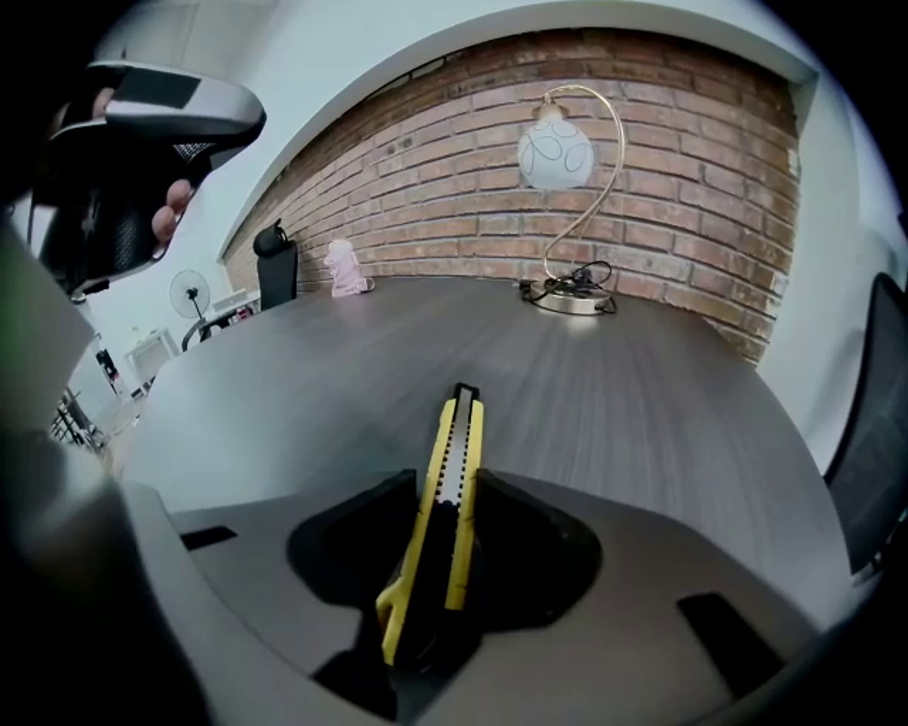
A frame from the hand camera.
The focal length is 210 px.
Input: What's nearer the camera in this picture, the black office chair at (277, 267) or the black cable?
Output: the black cable
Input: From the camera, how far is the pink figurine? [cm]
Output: 61.0cm
